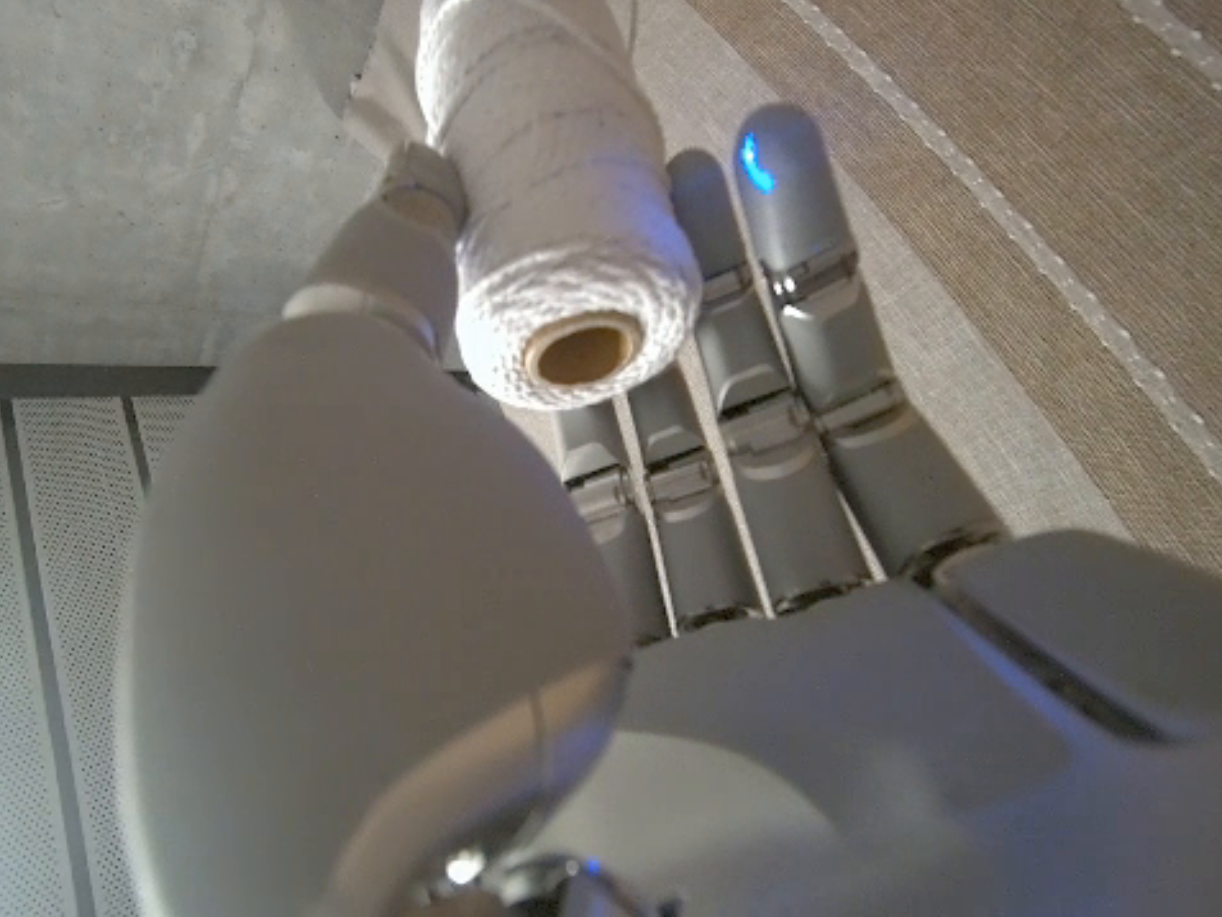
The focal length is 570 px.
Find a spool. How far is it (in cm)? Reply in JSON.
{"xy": [557, 211], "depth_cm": 10.3}
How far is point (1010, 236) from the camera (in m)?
0.394
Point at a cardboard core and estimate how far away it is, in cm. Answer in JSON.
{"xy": [575, 357], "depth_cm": 12.1}
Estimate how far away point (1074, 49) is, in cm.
36.6
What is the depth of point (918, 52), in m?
0.421
